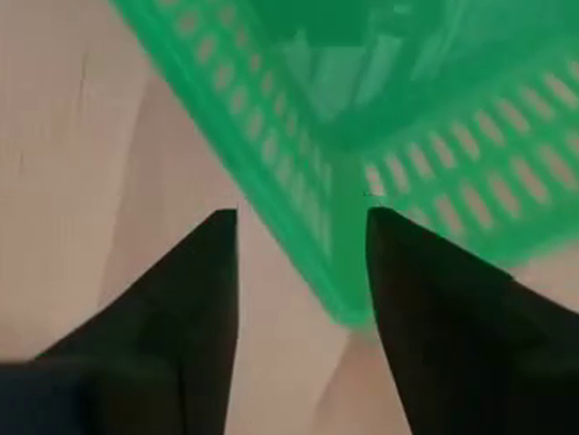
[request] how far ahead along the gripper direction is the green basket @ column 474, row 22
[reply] Roughly 0.074 meters
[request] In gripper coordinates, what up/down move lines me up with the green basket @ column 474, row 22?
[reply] 0.031 meters up
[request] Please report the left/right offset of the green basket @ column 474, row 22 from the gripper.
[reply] 0.054 meters to the right
